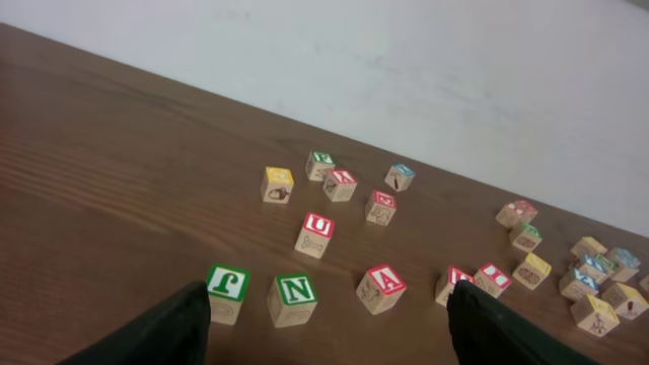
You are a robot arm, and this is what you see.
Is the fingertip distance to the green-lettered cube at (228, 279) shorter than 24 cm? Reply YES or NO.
YES

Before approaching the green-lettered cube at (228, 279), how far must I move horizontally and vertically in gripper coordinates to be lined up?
7.4 cm to the left; 10.5 cm down

